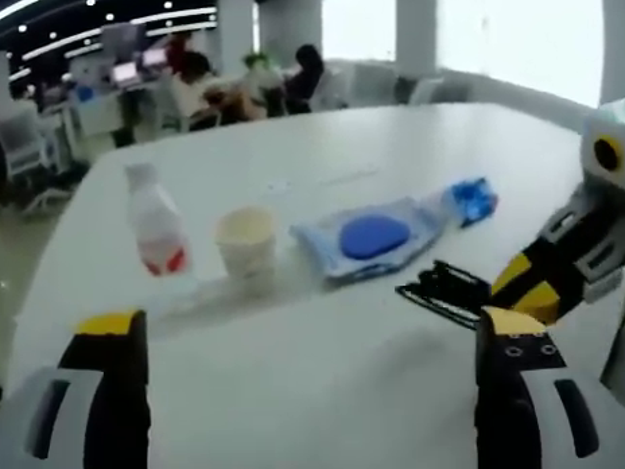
Prompt: Tell me the distance between the camera and the spot at pixel (376, 113). Report lengths in cm.
Response: About 110.2 centimeters

Prompt: Quick check: how far is the spot at pixel (373, 90) from the spot at pixel (376, 113) in cm?
Response: About 149.0 centimeters

Prompt: If you measured from the camera, how much farther would the spot at pixel (373, 90) be than the spot at pixel (309, 427) in cm?
Response: About 213.1 centimeters

Prompt: Is the gap between the camera and the spot at pixel (146, 171) smaller than 50 centimeters? Yes or no?
Response: Yes

Prompt: Distance from camera: which is greater, the spot at pixel (132, 58) or the spot at pixel (299, 290)?
Response: The spot at pixel (132, 58)

Prompt: Say the depth of the spot at pixel (169, 406). Report lengths in cm.
Response: About 20.1 centimeters

